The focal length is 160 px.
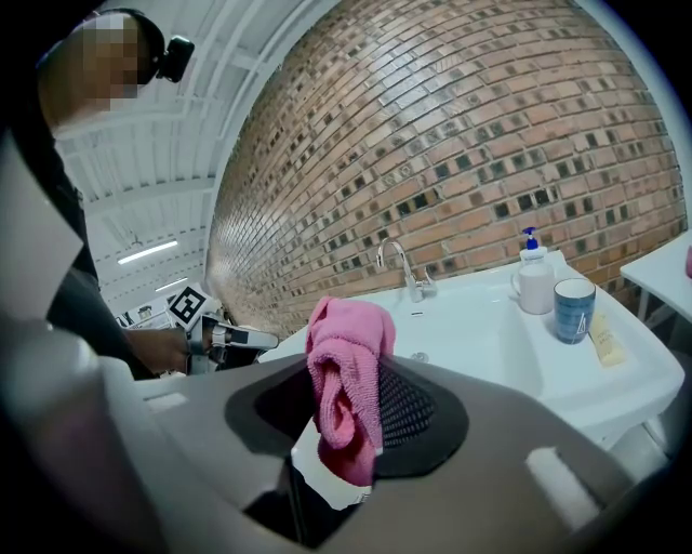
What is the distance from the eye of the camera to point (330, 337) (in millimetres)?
96

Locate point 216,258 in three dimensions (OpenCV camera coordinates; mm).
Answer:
(-2525, -305, 2670)

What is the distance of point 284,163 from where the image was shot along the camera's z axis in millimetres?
825

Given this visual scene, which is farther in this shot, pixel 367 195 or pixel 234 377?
pixel 367 195

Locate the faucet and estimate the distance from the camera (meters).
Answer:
[413, 289], 0.554 meters

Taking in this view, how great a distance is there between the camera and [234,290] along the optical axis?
8.052 feet

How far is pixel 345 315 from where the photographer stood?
0.11m

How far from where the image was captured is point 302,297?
3.772ft

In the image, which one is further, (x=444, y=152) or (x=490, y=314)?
(x=444, y=152)

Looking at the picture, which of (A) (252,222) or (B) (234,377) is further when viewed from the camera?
(A) (252,222)

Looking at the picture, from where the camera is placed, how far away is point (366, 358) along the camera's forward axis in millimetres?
94

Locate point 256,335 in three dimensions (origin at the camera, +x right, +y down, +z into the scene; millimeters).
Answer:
(-141, 97, 227)

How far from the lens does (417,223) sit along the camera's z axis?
544mm

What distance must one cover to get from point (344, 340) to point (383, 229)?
1.952ft

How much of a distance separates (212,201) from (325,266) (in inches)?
95.72

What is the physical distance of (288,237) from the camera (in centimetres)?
101.7

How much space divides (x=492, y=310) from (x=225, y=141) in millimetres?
2464

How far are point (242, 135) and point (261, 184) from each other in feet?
1.94

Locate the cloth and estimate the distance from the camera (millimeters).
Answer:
(346, 379), 86 millimeters
